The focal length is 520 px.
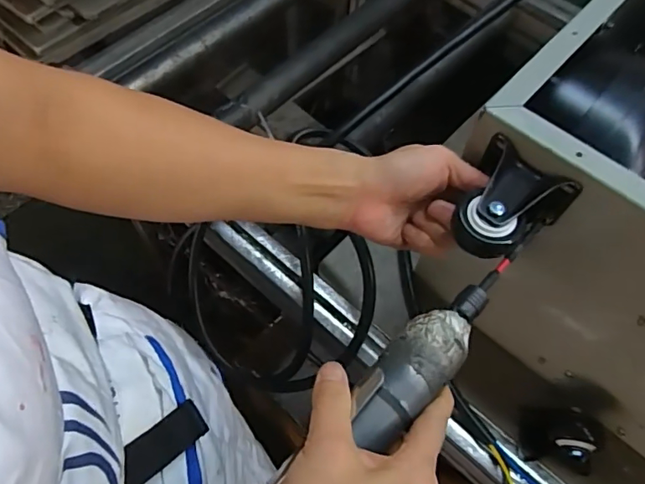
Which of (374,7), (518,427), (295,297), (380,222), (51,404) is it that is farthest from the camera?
(374,7)

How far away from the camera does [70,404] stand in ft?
0.79

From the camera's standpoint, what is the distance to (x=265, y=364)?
93.5cm

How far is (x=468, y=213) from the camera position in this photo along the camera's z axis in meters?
0.35

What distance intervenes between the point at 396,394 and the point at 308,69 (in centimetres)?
61.5

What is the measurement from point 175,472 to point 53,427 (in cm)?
13.1

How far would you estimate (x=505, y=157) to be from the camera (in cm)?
36.6

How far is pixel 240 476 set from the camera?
40.8 centimetres

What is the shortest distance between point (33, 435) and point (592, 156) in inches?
13.61

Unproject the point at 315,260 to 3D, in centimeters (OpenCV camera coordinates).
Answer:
(-0.8, 2.1, 60.6)

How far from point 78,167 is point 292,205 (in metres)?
0.14

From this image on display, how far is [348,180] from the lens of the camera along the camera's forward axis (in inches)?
14.35

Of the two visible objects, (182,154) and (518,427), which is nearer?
(182,154)

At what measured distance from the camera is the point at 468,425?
52.0 centimetres

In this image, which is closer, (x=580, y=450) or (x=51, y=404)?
(x=51, y=404)

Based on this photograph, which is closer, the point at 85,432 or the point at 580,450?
the point at 85,432

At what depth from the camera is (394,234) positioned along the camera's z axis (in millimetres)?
386

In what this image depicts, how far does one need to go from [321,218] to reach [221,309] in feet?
2.02

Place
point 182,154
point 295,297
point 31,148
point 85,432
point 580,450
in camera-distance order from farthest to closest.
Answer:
1. point 295,297
2. point 580,450
3. point 182,154
4. point 31,148
5. point 85,432

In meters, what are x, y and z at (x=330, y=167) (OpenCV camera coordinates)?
(0.006, -0.053, 0.364)

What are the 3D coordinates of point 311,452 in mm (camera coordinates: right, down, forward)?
(-6, 109, 268)

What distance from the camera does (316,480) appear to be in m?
0.26

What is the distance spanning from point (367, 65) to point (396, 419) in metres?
1.11
